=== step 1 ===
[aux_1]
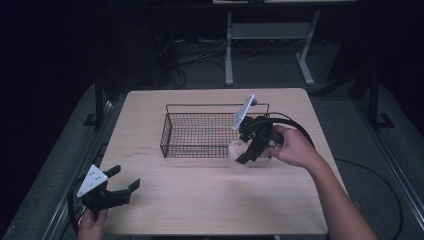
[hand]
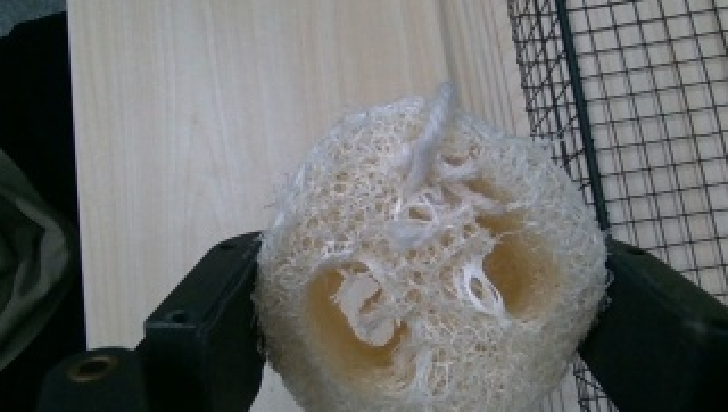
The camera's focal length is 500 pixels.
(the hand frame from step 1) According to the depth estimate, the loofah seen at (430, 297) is 0.071 meters from the camera.
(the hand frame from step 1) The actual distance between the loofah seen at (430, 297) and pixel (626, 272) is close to 0.033 meters.
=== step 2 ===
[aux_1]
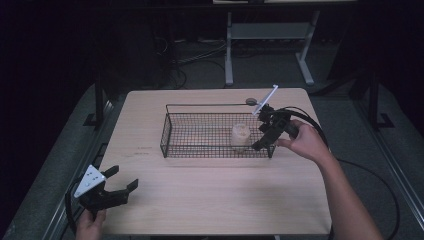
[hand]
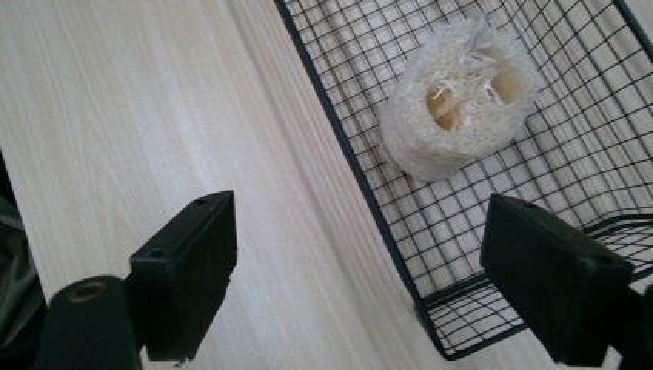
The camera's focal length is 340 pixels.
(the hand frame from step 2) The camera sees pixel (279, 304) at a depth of 0.225 meters.
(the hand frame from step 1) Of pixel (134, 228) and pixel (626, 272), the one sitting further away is pixel (134, 228).
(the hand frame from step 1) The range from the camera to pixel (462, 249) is 0.072 meters.
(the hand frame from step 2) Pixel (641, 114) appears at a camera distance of 0.219 meters.
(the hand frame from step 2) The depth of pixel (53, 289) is 0.239 meters.
